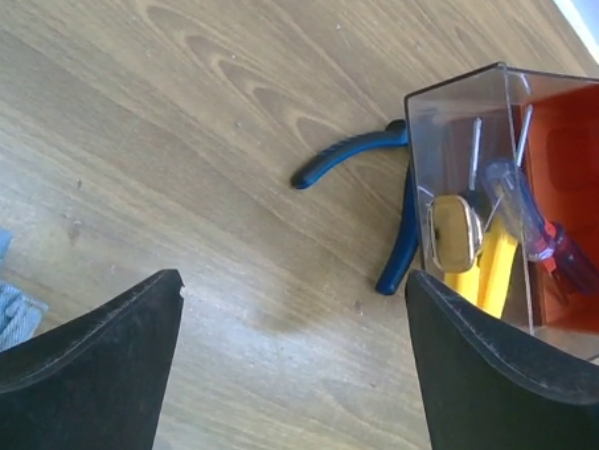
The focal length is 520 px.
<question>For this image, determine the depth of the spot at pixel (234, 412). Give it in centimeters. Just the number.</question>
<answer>30.9</answer>
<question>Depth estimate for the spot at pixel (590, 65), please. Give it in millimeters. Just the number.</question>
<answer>571</answer>
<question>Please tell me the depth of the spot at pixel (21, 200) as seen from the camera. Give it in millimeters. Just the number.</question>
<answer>252</answer>
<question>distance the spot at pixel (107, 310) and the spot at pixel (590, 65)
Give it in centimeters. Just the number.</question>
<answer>62.3</answer>
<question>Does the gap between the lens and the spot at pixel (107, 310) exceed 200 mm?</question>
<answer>Nope</answer>
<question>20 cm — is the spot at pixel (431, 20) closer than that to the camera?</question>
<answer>Nope</answer>
